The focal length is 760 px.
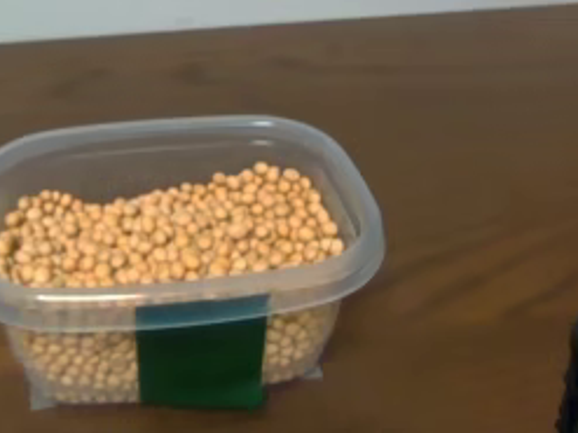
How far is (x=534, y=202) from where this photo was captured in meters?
0.445

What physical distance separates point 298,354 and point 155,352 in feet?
0.190

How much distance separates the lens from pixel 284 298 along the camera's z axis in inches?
10.48

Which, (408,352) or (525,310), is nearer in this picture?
(408,352)

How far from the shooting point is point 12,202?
12.25 inches

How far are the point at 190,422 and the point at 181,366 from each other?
0.033m

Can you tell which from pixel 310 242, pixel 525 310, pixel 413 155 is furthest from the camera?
pixel 413 155

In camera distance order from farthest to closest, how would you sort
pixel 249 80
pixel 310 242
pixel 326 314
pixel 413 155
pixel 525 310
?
1. pixel 249 80
2. pixel 413 155
3. pixel 525 310
4. pixel 310 242
5. pixel 326 314

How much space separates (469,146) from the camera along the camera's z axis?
49.1cm

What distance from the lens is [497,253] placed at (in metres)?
0.406

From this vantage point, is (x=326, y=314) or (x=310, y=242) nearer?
(x=326, y=314)

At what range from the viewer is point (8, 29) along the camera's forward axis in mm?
566

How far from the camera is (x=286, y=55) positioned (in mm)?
582

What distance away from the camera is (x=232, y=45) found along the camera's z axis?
1.948 feet

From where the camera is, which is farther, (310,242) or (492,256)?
(492,256)

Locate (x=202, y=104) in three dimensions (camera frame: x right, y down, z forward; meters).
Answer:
(-0.060, -0.077, 0.512)

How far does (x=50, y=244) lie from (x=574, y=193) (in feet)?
0.973

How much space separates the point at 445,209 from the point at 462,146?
0.073 metres

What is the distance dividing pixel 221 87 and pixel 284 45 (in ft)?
0.296

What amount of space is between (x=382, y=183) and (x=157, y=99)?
0.168 metres

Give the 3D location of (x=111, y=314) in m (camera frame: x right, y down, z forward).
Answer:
(-0.060, 0.033, 0.253)

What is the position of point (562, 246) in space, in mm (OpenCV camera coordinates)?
(136, 14, 413)

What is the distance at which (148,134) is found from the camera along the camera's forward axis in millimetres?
338
